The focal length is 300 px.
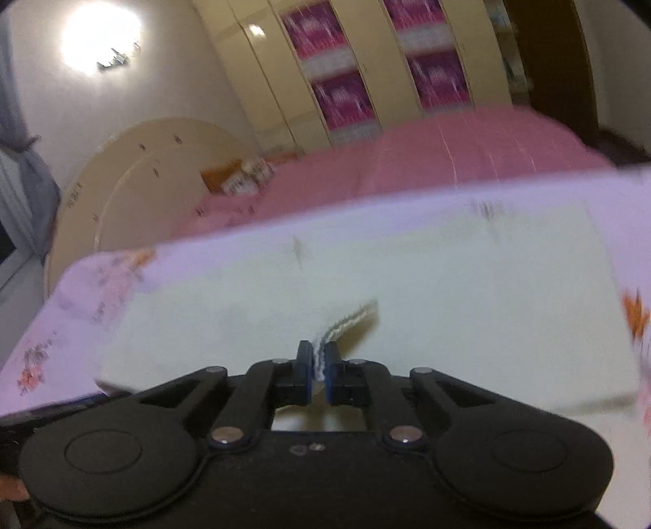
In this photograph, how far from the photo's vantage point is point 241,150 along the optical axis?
2090 mm

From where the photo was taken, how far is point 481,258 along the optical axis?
0.207 meters

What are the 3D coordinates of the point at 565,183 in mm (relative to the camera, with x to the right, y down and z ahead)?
(272, -104, 242)

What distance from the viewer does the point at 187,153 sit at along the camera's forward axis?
5.255ft

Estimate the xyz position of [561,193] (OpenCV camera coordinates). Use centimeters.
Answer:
(25.0, -8.7, 23.1)

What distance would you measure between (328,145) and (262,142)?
0.583 m

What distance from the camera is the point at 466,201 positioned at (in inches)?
10.80

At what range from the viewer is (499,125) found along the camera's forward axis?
47.68 inches

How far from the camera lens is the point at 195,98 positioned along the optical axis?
5.688 feet

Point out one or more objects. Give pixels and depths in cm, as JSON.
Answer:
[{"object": "cream cloth", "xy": [448, 285], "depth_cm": 19.3}]

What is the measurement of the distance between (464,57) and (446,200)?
89.91 inches

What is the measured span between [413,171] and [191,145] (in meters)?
1.360

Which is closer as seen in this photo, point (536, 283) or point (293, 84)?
point (536, 283)

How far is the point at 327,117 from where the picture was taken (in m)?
2.205

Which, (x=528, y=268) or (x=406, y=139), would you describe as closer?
(x=528, y=268)

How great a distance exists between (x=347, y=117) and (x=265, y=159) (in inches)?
29.37

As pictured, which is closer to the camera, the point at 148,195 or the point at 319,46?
the point at 148,195

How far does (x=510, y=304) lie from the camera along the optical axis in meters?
0.169
